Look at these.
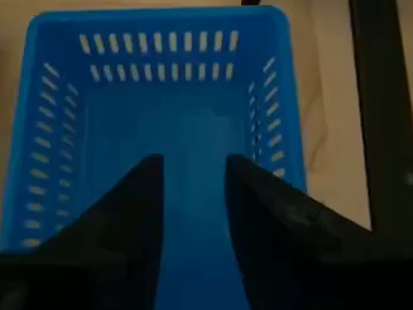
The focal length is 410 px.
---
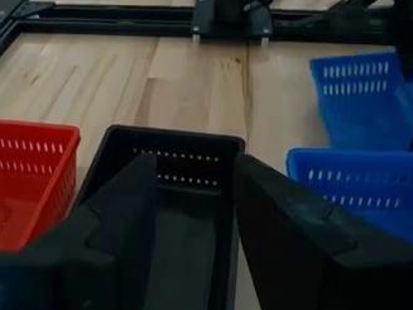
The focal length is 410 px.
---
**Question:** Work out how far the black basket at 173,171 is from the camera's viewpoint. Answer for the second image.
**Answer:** 14.2in

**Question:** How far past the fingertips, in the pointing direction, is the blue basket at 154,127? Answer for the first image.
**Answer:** 4.8in

